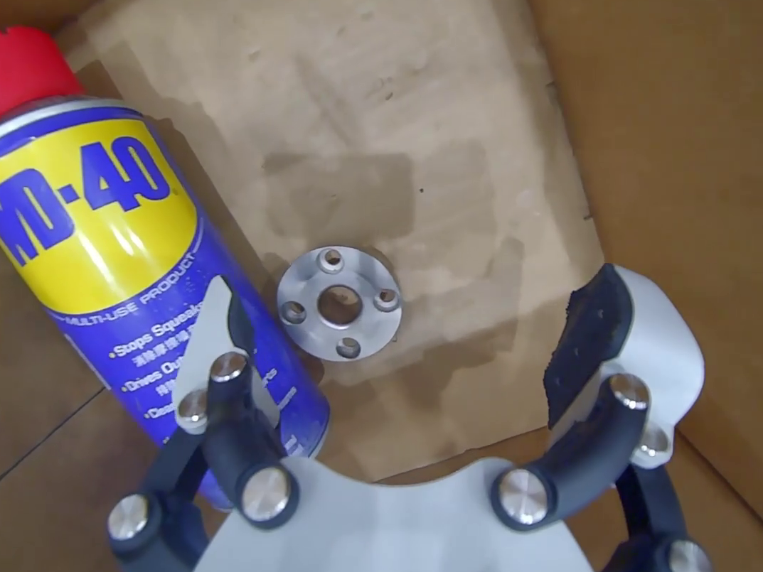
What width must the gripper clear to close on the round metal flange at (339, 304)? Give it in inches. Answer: about 2.2 inches
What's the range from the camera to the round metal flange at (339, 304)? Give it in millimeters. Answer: about 153 millimeters
